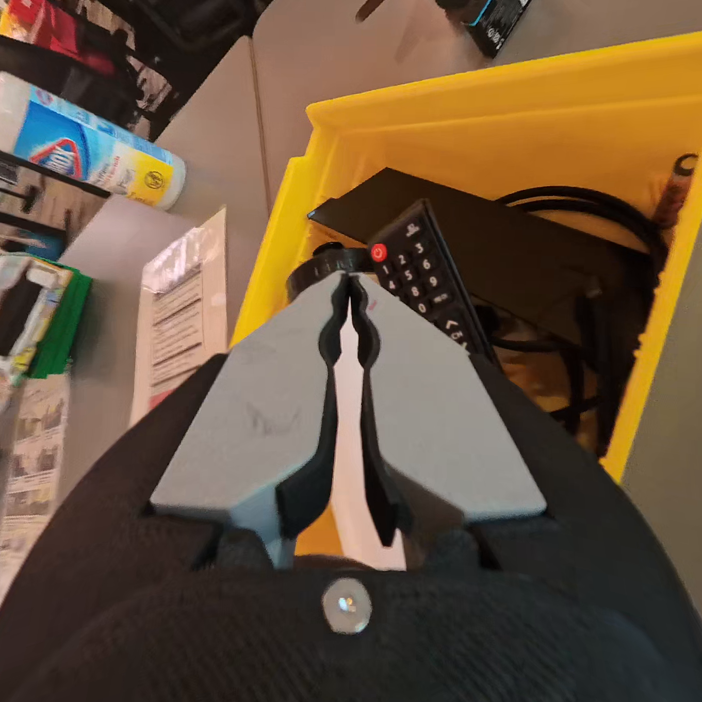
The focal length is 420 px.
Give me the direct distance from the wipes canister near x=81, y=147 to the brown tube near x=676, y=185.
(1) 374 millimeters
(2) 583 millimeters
(2)
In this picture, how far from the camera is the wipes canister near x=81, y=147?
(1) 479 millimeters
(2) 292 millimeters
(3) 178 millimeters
(1)
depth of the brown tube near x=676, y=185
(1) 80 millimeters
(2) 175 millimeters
(2)
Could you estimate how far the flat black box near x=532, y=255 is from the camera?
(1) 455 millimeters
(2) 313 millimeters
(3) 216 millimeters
(3)
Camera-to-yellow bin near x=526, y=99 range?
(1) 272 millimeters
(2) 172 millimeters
(2)
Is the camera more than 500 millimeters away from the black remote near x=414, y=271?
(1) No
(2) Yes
(1)
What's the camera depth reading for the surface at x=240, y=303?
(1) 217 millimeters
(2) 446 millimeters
(2)
